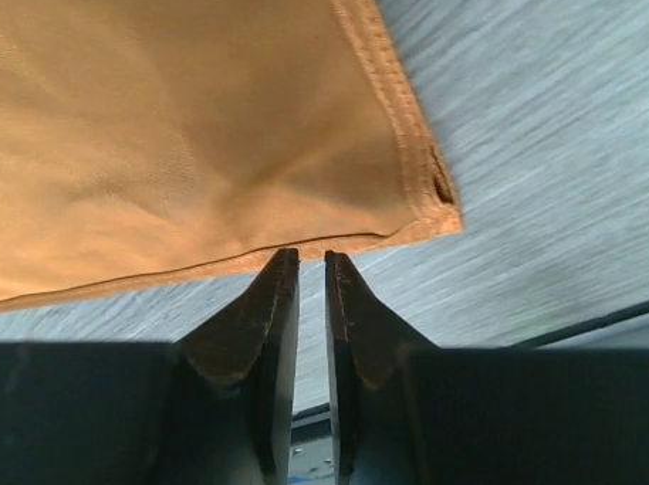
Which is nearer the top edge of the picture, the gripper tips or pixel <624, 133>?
pixel <624, 133>
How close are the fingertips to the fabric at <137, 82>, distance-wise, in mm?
64mm
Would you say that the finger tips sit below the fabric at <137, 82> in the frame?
yes
